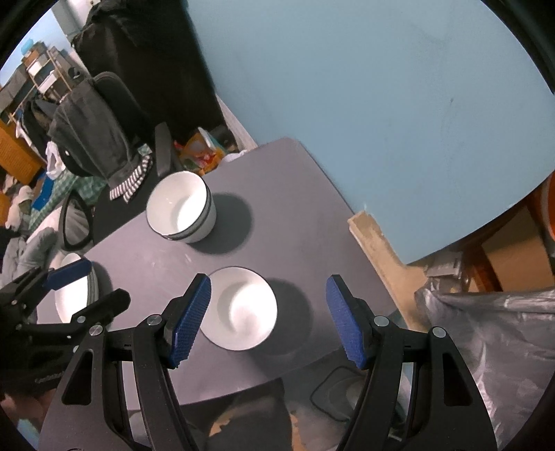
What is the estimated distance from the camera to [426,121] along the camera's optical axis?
4.85 inches

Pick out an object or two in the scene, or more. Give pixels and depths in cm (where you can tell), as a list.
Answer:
- plastic bag (493, 347)
- wooden board (375, 243): 27.7 cm

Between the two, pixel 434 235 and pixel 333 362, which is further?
pixel 333 362

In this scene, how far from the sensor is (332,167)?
0.335 m

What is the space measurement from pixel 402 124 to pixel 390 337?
0.177 meters

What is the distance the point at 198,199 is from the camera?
1.183 ft

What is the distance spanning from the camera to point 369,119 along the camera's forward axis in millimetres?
191

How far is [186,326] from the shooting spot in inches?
3.05

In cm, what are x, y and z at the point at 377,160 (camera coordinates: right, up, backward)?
(12.5, 7.7, -21.6)

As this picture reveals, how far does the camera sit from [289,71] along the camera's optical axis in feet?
0.883

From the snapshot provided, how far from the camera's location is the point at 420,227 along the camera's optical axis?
0.645ft

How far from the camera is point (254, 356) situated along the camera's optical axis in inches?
10.87

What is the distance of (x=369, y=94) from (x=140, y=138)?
86.2cm

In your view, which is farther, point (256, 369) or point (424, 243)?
point (256, 369)

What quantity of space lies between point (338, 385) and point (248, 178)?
0.990 m

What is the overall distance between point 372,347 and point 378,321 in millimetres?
13

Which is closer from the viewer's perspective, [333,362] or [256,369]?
[256,369]

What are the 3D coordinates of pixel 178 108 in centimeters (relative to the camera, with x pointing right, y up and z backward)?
(-47.0, 61.1, -91.8)
